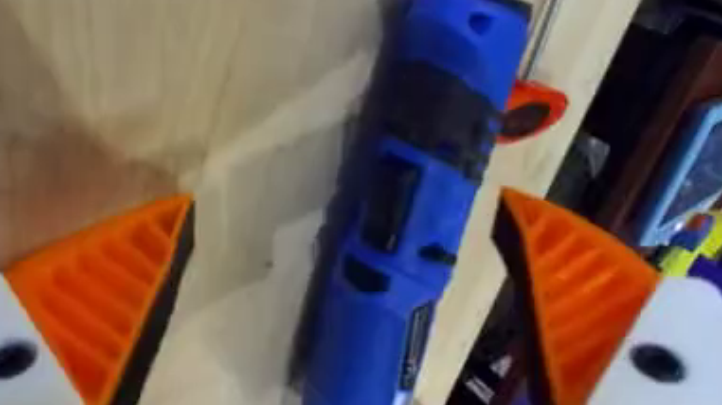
Q1. Straight-line distance, the blue screwdriver at pixel (x=412, y=197) to the surface at (x=46, y=63)?
A1. 11.4 cm

Q2. Give me the depth of the blue screwdriver at pixel (x=412, y=197).
A2. 21.7 cm

Q3. Say the depth of the surface at (x=16, y=35).
A3. 13.7 cm

Q4. Which sits further from the lens, the surface at (x=321, y=131) or the surface at (x=279, y=16)?
A4. The surface at (x=321, y=131)

Q5. In terms of distance from the camera, does the surface at (x=487, y=246) exceed the surface at (x=46, y=42)? Reply YES or NO.
A5. YES

Q6. Could you figure out which of the surface at (x=262, y=122) and the surface at (x=46, y=63) is farther away?
A6. The surface at (x=262, y=122)

Q7. Distance from the surface at (x=279, y=16) to the surface at (x=487, y=246)?
A7. 24.6 cm

